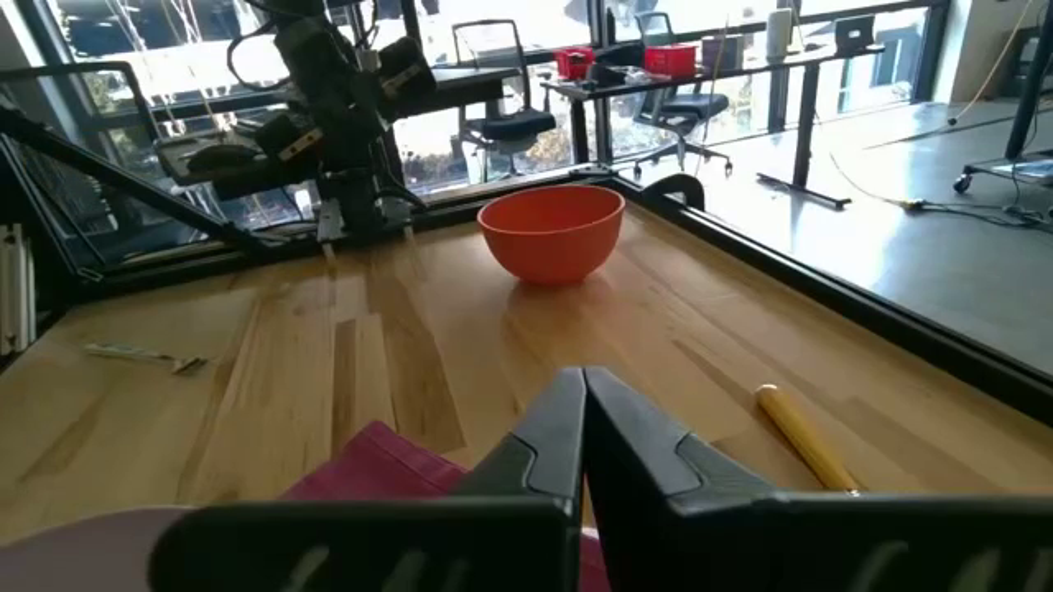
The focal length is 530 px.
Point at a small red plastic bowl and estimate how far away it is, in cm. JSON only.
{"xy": [568, 211], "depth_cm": 60.5}
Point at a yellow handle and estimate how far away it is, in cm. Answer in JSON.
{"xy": [783, 410], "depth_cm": 34.0}
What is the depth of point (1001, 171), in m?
2.84
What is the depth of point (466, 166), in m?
3.46
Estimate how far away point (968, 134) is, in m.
3.93
